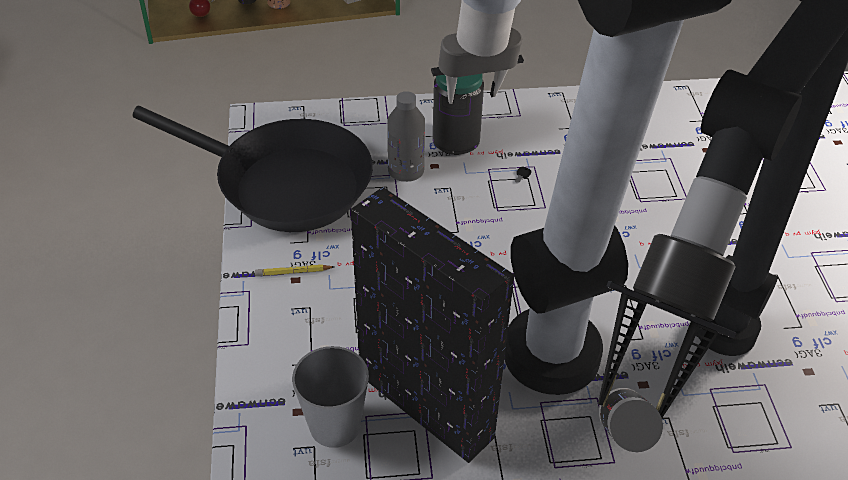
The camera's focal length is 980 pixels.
> How far is the pan at pixel (x=284, y=170) from me, looking through this camera in meters?
1.58 m
> Distance of the bottle at pixel (x=631, y=420) from the lens in meters?
0.85 m
> In terms of distance to the camera, which is greater: the cup at pixel (x=331, y=387) or the jar at pixel (x=458, y=117)?
the jar
> If I'm looking through this camera, how far away is the surface at (x=207, y=226) in meters?
2.64 m
> Of the two, the surface at (x=485, y=249) and the surface at (x=351, y=20), which is closest to the camera?
the surface at (x=485, y=249)
> How far does the surface at (x=374, y=246) lie from the point of view of this shot in meters?
1.09 m
> I want to know how far the surface at (x=646, y=45) is from the camera. (Unit: meters)
0.88 m
> Looking at this photo, what's the depth of the surface at (x=243, y=38) in meters?
3.25 m
